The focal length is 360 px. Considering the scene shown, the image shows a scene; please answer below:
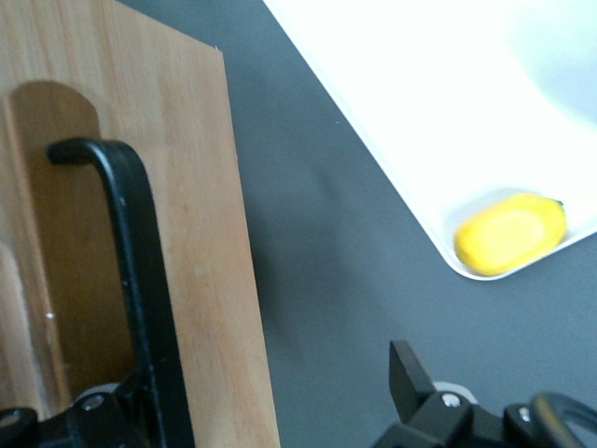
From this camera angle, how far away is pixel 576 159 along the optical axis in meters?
0.273

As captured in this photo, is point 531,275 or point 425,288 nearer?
point 531,275

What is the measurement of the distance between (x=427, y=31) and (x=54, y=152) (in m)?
0.300

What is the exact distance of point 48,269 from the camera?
0.391ft

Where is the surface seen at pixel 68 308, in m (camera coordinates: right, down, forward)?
(-0.081, 0.029, 0.123)

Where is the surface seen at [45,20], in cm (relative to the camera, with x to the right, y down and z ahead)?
(-9.1, -7.2, 12.6)

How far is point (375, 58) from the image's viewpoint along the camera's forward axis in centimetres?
32.6

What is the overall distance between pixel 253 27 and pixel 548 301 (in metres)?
0.382

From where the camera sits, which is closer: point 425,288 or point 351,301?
point 425,288

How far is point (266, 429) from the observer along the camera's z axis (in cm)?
19.4

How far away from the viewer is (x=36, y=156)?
12.0 centimetres

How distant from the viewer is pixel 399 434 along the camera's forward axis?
0.251 feet

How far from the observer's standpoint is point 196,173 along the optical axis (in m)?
0.177

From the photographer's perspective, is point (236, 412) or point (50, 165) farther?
point (236, 412)

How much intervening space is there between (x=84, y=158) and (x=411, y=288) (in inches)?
11.86

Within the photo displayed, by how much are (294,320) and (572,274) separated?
0.266 m

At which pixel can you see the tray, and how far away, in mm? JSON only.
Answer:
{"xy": [401, 102], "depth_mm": 322}

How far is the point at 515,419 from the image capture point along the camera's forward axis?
0.087 metres

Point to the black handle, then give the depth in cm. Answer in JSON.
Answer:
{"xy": [141, 279], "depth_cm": 10.6}
